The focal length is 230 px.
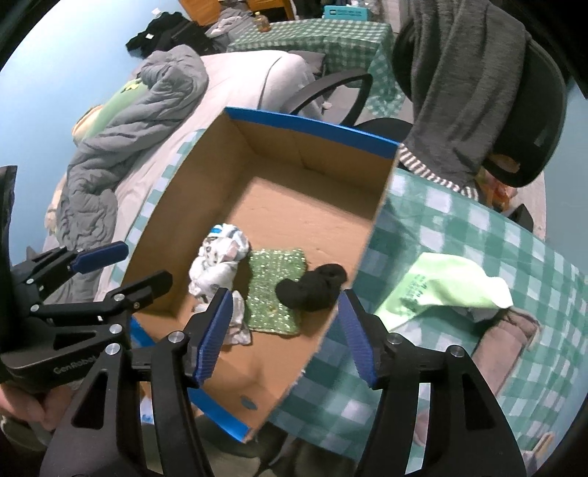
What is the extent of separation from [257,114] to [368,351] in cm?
25.9

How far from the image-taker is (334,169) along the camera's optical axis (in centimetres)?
27.5

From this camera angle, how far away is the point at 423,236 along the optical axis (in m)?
0.246

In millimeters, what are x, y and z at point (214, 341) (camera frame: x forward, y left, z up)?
(86, 30, -44)

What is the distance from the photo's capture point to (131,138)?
0.767 m

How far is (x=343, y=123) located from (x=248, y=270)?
1.759 ft

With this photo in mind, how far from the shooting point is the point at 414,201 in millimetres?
261

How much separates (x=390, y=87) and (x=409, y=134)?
2.897ft

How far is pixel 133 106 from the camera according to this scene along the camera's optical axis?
0.746 m

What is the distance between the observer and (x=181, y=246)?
0.297 m

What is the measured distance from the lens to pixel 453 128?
38.1 cm

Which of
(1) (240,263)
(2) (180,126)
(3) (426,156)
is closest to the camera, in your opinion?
(1) (240,263)

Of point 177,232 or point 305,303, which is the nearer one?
point 305,303

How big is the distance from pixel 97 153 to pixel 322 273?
1135 millimetres

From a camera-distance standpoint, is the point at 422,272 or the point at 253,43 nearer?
the point at 422,272

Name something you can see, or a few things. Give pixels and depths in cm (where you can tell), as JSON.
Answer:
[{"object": "light green cloth", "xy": [440, 286], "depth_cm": 19.1}, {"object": "green sequined cloth", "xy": [275, 289]}, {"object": "rolled black sock", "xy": [312, 288]}, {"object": "striped cloth", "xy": [434, 168], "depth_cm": 46.0}, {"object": "crumpled white cloth", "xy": [220, 264], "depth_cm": 24.8}]

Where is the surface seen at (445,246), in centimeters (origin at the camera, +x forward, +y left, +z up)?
(23.3, -20.2, -1.0)

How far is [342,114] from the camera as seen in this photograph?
3.903 feet
